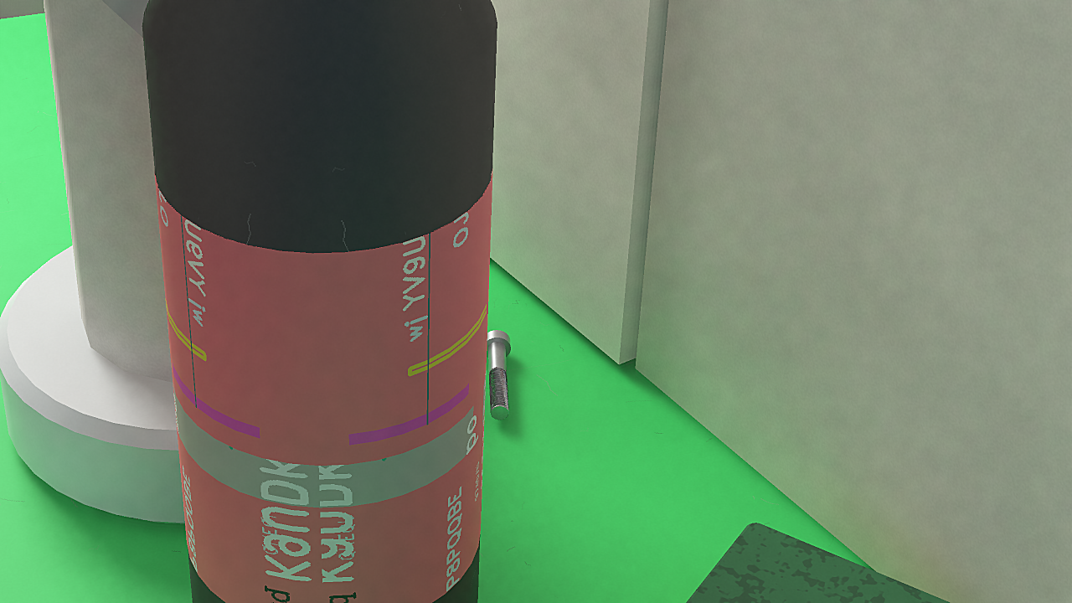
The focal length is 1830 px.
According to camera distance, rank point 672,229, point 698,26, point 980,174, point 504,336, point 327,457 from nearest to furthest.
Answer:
point 327,457, point 980,174, point 698,26, point 672,229, point 504,336

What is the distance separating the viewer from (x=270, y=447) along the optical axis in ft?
1.364

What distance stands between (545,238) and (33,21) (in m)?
0.305

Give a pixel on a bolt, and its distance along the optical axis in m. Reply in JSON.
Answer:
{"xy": [498, 373], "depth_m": 0.590}

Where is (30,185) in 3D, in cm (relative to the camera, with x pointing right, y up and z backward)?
(-19.0, 4.4, -68.7)

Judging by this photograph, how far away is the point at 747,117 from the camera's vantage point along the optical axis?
51.7 centimetres

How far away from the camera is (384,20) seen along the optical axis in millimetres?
365

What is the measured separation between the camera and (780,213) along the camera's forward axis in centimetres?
51.7

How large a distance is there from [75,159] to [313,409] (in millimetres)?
141

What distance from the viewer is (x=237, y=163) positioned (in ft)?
1.231

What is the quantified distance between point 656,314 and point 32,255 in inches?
8.92

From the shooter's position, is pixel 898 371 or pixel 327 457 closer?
pixel 327 457

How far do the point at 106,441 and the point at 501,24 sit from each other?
189 millimetres

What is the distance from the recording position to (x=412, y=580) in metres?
0.447

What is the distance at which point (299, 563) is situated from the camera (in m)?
0.434

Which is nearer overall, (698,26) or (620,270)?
(698,26)

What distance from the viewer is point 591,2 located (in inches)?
21.77

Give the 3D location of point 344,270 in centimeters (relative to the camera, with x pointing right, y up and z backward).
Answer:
(-4.1, 0.6, -38.7)
